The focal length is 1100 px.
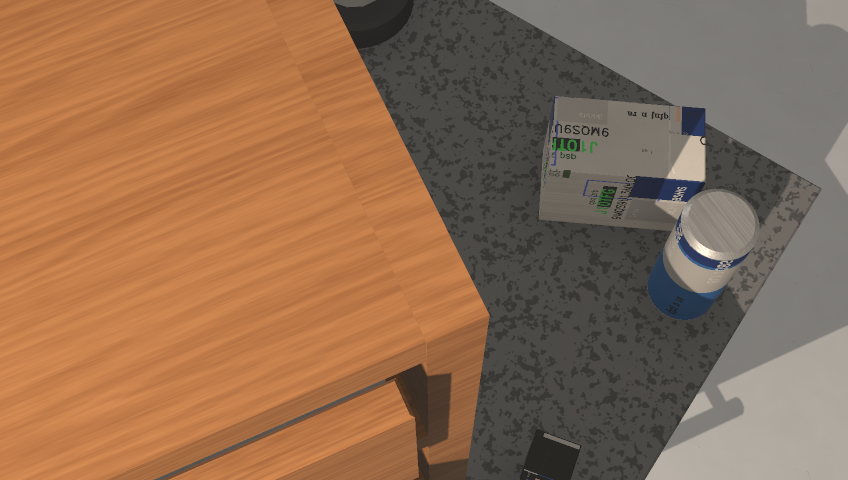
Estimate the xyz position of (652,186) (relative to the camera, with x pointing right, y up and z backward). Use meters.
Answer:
(0.169, 0.040, -0.812)

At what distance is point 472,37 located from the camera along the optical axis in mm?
955

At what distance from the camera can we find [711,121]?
1651mm

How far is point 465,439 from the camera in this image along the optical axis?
406 millimetres

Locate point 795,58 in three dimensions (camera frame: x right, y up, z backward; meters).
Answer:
(0.572, 0.279, -1.692)

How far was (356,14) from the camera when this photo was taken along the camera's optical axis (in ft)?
3.032

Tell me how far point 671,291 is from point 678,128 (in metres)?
0.121

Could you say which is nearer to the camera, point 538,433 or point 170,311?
point 170,311

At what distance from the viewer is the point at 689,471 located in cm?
145.1

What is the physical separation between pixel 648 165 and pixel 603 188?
3.9cm

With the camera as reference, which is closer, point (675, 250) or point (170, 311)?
point (170, 311)

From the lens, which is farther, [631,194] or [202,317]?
[631,194]

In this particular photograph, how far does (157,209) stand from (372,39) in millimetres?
669

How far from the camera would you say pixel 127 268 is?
284 millimetres

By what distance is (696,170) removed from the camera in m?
0.802

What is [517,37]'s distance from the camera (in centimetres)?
95.5

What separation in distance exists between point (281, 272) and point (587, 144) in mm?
557
